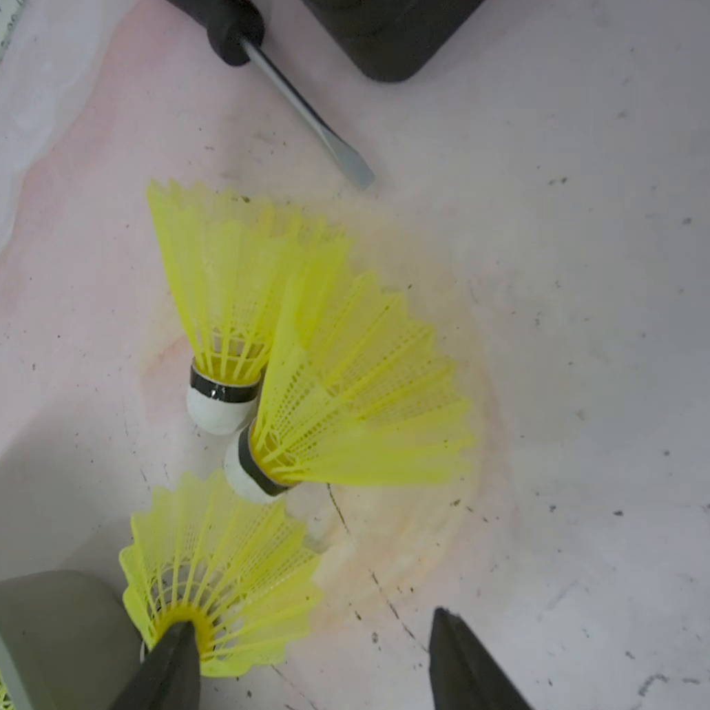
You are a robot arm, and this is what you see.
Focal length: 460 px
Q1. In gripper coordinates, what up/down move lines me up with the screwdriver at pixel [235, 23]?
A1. Up 12.1 centimetres.

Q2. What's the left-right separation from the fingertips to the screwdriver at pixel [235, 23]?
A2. Left 2.8 centimetres.

